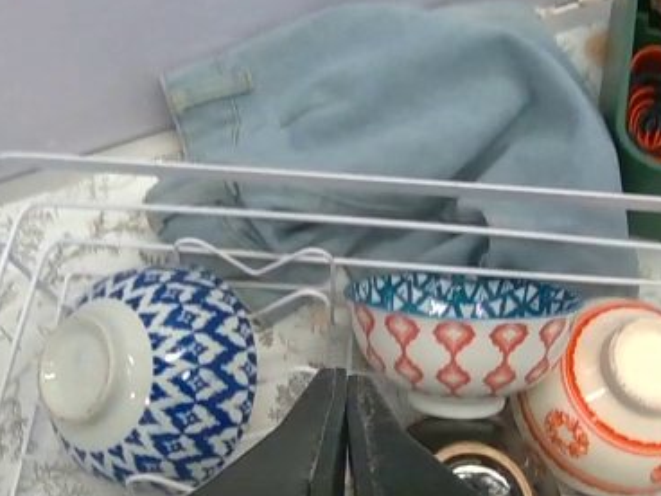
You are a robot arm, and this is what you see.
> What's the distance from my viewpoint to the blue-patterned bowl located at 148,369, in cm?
I'd say 30.3 centimetres.
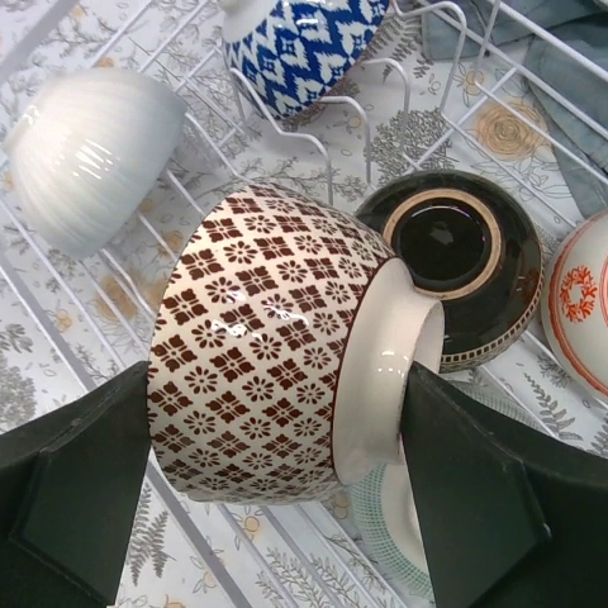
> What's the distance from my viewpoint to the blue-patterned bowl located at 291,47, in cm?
I'd say 25.3 centimetres.
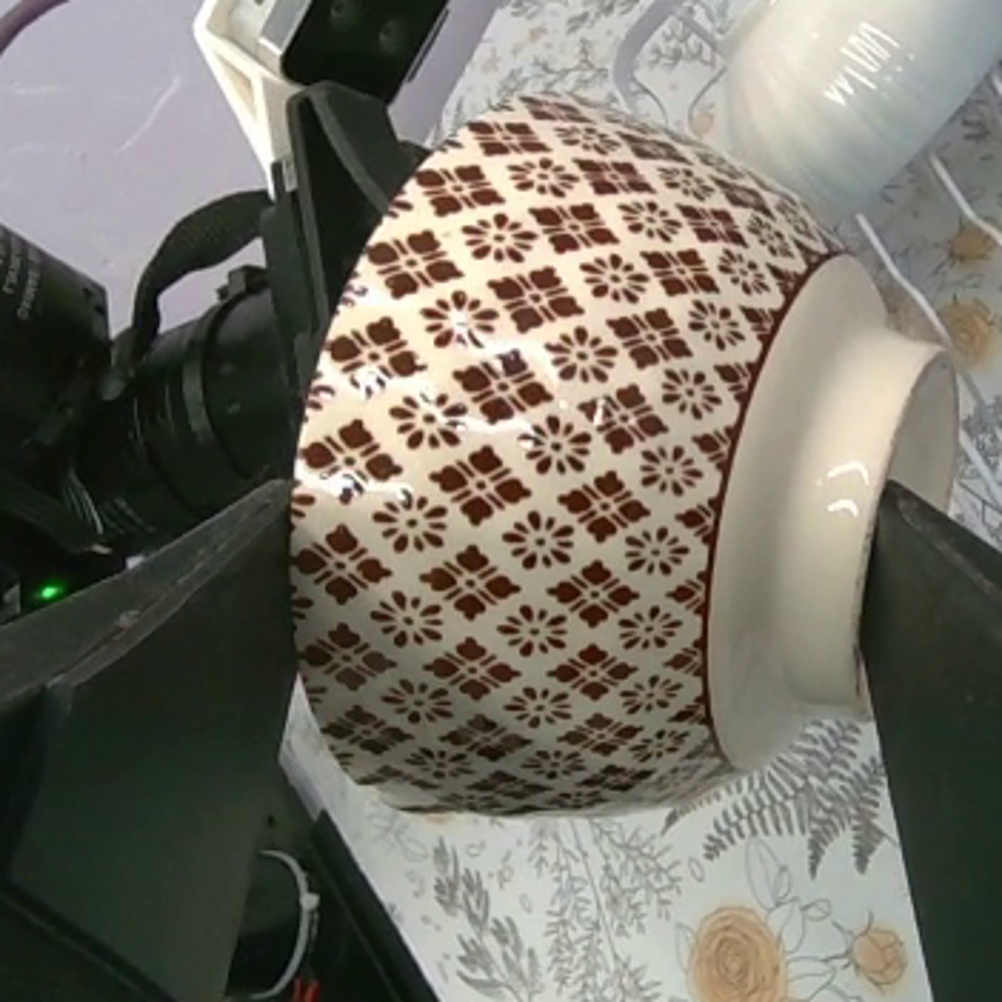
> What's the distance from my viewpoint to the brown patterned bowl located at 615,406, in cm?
I'd say 12.6 centimetres.
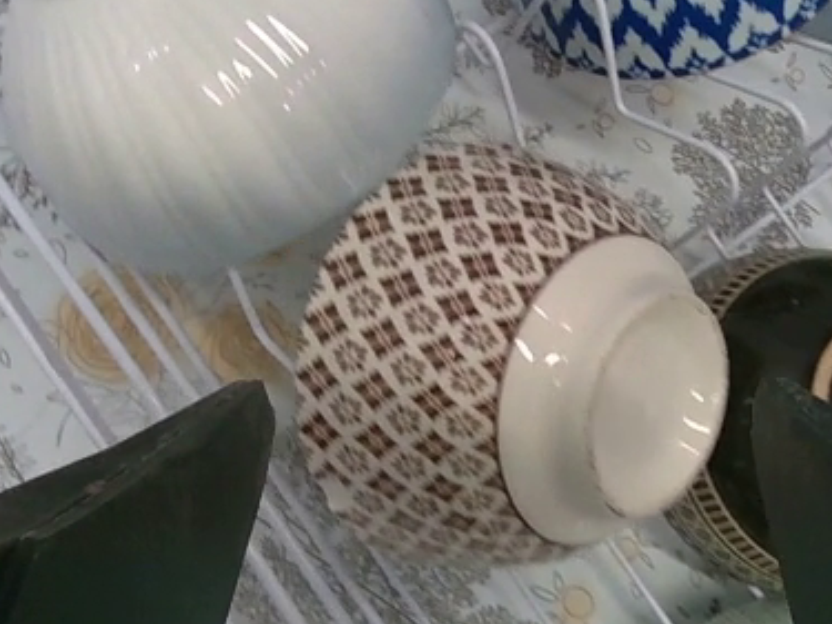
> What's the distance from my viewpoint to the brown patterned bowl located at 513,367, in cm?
I'd say 18.1 centimetres.
